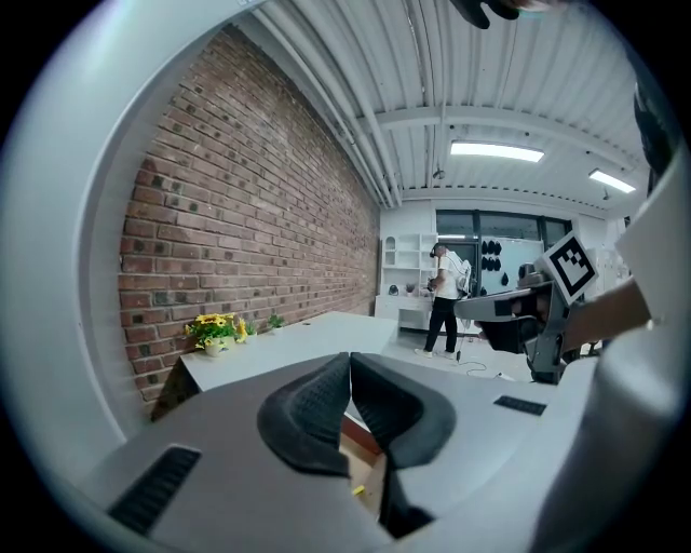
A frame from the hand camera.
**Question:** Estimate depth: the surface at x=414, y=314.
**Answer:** Its depth is about 295.8 cm.

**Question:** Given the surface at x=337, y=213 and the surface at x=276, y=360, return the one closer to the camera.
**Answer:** Closer: the surface at x=276, y=360

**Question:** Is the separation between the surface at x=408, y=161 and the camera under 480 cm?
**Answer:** Yes.

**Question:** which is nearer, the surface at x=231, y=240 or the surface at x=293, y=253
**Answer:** Should be the surface at x=231, y=240.

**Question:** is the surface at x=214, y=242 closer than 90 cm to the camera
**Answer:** Yes.

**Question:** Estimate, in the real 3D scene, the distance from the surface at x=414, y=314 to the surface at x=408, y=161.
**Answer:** They're about 269.5 cm apart.

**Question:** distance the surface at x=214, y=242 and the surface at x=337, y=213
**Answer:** ~118.4 cm

